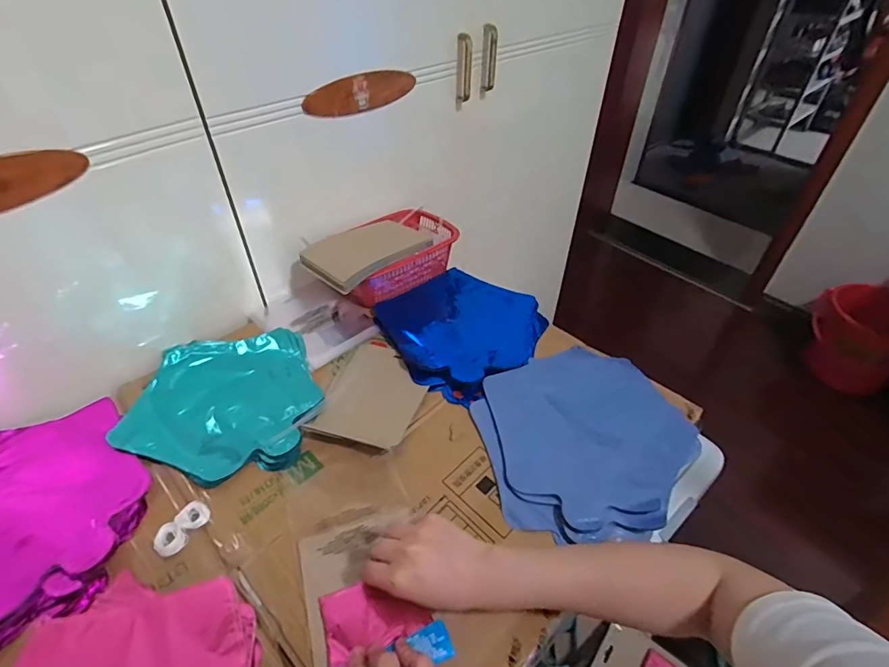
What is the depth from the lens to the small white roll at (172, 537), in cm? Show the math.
Edges: (156, 553), (181, 527)
Physical span across the view ~ 3.5 cm
Span in the image = sqrt((181 - 156)**2 + (553 - 527)**2) = 36 px
Focal length ~ 460 px
Depth = focal length * physical span / span in the image = 460 * 3.5 / 36 = 44.7 cm
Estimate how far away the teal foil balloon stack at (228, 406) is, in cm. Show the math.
Edges: (107, 440), (321, 390)
Physical span across the view ~ 27.6 cm
Span in the image = sqrt((321 - 107)**2 + (440 - 390)**2) = 220 px
Depth = focal length * physical span / span in the image = 460 * 27.6 / 220 = 57.7 cm
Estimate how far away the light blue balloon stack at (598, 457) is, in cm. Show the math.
Edges: (484, 445), (701, 445)
Physical span across the view ~ 26.2 cm
Span in the image = 701 - 484 = 217 px
Depth = focal length * physical span / span in the image = 460 * 26.2 / 217 = 55.5 cm
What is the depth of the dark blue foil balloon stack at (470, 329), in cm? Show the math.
Edges: (412, 378), (535, 297)
Physical span across the view ~ 22.1 cm
Span in the image = sqrt((535 - 412)**2 + (378 - 297)**2) = 147 px
Depth = focal length * physical span / span in the image = 460 * 22.1 / 147 = 69.2 cm
